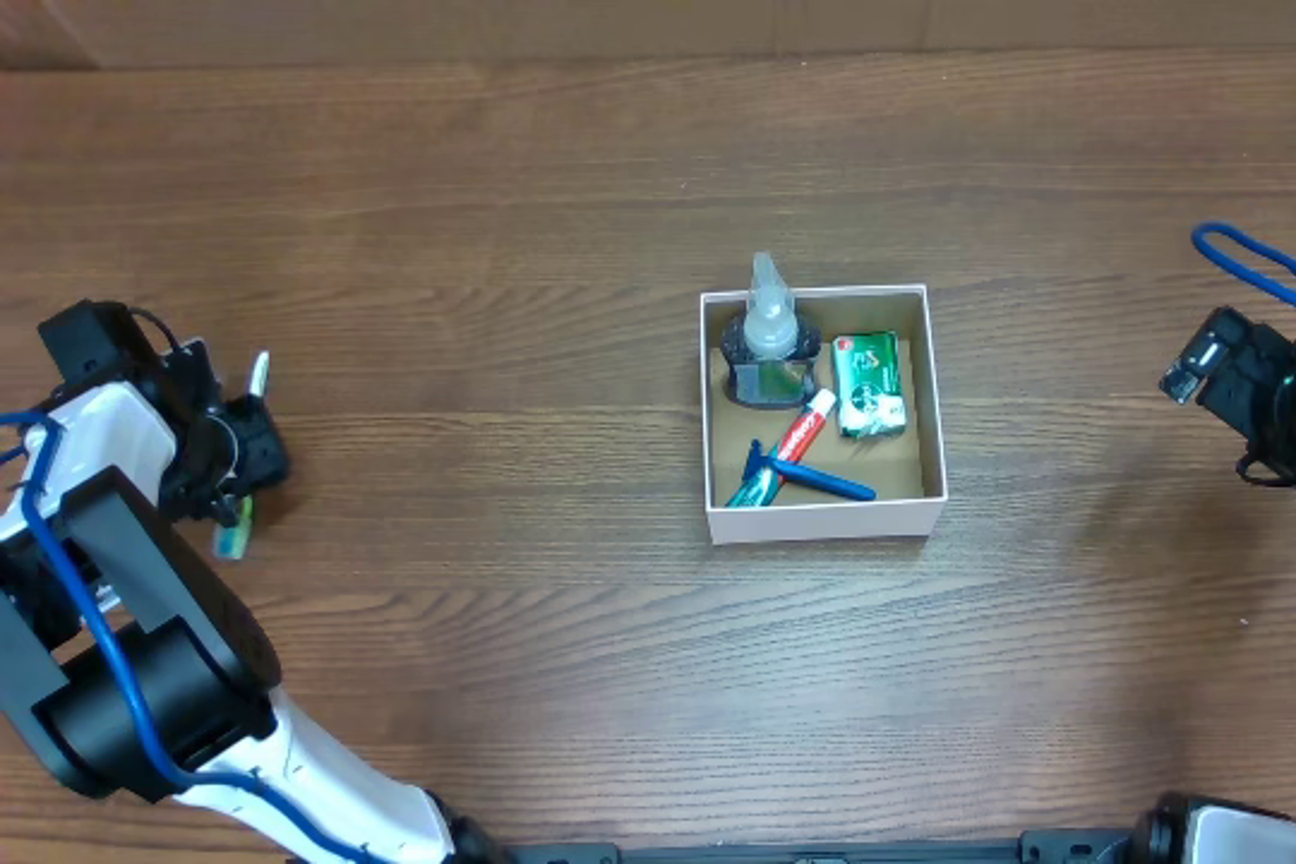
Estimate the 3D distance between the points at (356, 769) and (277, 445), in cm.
31.3
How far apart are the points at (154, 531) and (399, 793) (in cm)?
25.6
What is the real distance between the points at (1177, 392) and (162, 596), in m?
0.601
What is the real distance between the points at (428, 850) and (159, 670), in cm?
23.2
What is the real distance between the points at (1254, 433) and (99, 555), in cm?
64.6
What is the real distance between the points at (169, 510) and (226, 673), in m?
0.403
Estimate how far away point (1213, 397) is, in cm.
70.2
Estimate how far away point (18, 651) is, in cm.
47.0
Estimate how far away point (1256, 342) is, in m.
0.702
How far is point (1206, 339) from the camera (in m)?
0.723
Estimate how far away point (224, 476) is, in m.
0.809
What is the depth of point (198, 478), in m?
0.789
